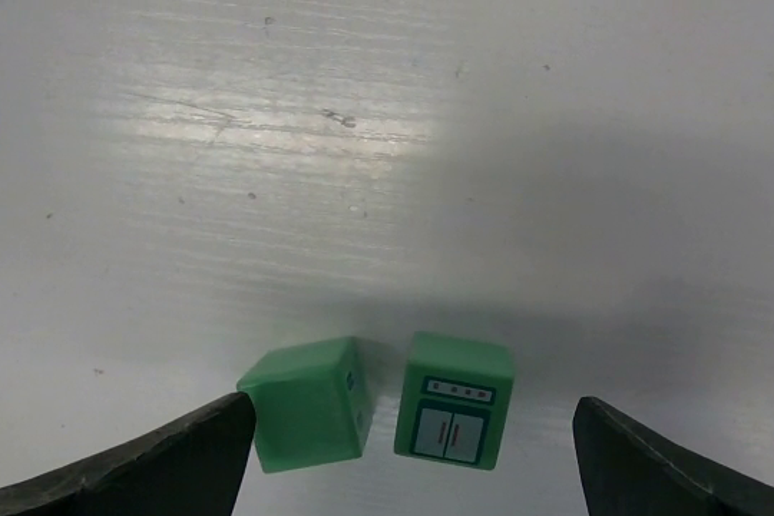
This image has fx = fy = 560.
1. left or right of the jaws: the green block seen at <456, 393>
right
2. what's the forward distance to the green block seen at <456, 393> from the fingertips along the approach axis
roughly 0.006 m
